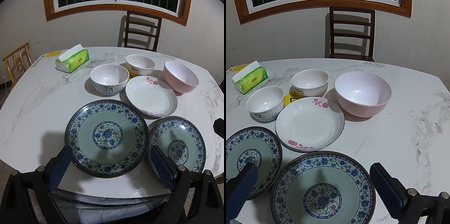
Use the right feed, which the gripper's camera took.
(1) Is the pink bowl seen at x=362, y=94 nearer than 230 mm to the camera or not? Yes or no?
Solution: No.
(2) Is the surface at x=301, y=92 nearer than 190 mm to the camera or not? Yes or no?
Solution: No.
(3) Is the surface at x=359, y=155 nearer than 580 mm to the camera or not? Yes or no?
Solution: Yes.
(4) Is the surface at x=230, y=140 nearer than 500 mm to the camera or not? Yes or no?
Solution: Yes.
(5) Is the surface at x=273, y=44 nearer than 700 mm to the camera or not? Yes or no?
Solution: No.
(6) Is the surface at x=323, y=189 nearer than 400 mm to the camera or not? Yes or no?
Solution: Yes.
